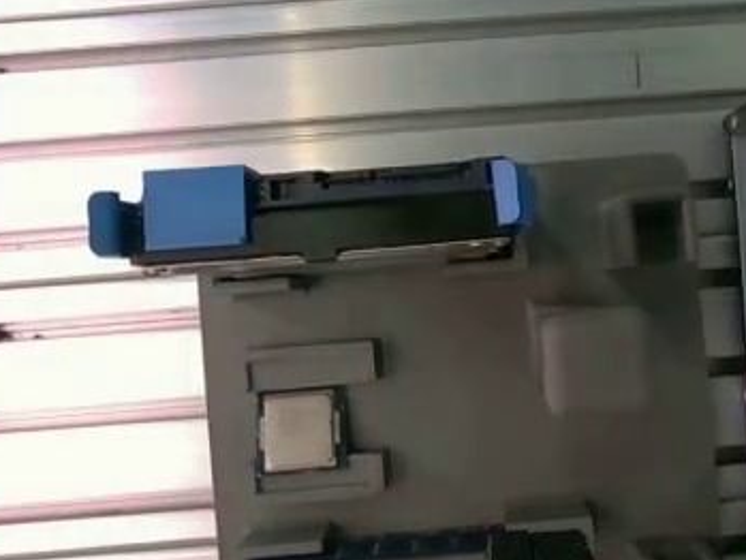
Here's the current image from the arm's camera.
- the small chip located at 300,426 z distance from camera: 357 mm.
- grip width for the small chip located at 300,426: 33 mm.
